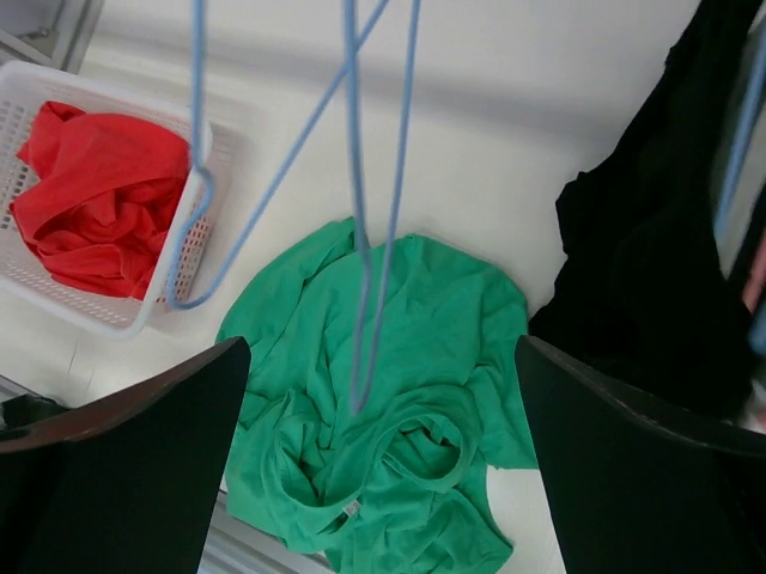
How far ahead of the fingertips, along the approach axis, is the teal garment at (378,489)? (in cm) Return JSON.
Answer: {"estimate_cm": 6.2}
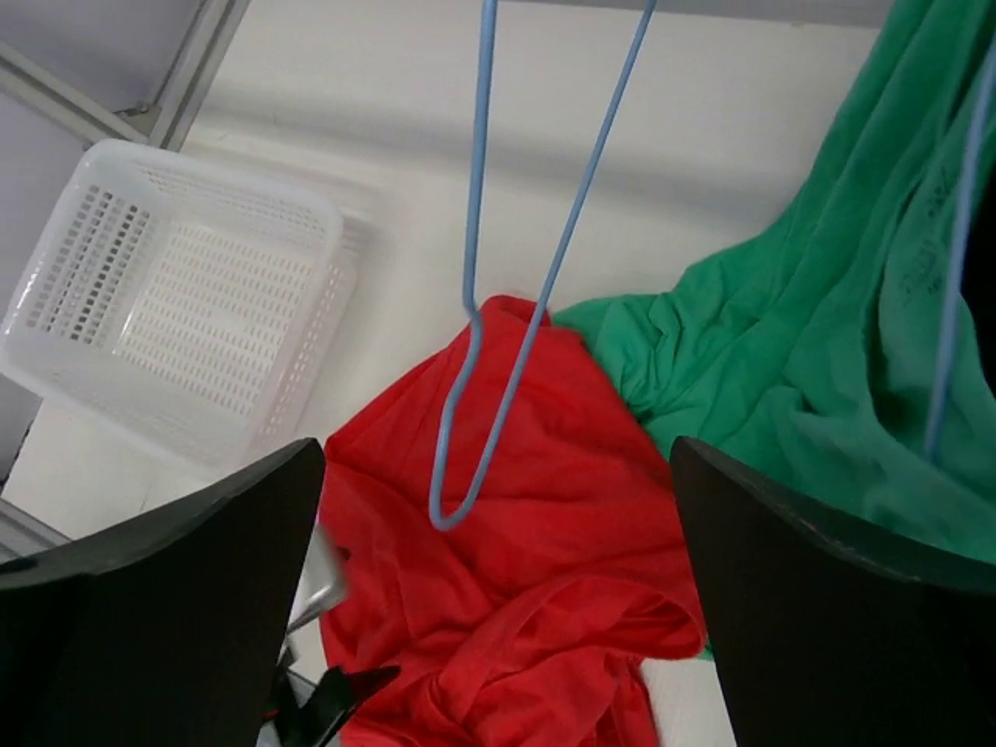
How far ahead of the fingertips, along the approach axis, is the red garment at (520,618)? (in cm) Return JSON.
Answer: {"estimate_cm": 6.8}
